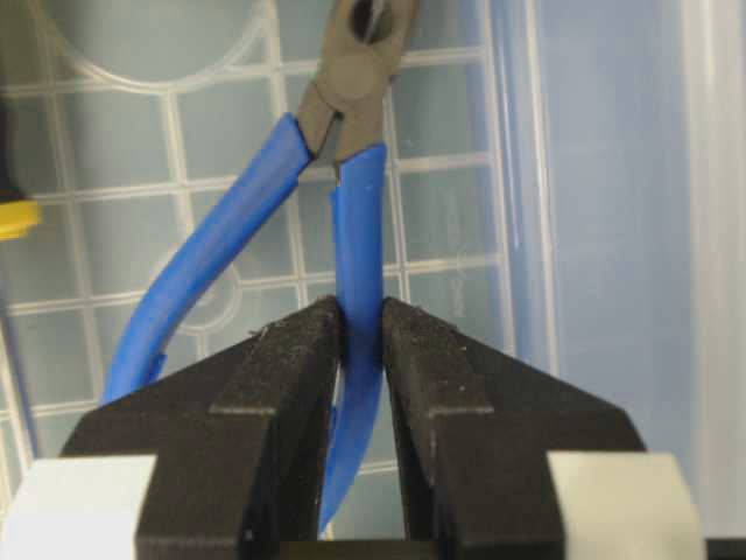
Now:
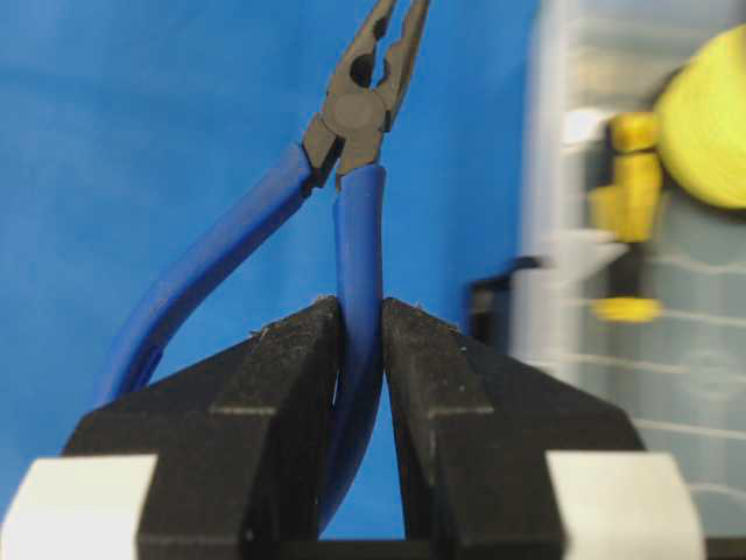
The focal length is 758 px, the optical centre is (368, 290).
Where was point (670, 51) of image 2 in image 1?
out of view
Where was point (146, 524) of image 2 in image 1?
on the gripper
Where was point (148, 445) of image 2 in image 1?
on the gripper
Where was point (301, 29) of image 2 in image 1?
out of view
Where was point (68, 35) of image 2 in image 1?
out of view
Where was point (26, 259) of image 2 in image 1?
out of view
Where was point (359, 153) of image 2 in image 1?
moved
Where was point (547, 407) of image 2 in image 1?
on the gripper
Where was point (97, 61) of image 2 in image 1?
out of view
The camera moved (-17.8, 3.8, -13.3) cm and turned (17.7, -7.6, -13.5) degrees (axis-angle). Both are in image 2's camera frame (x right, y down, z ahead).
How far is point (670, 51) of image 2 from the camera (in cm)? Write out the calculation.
Same point in image 1: out of view, so can't triangulate
Estimated depth ~ 34.9 cm
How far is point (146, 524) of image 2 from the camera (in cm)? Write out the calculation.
Same point in image 1: it moves with the camera, so can't triangulate
Estimated depth ~ 6.9 cm
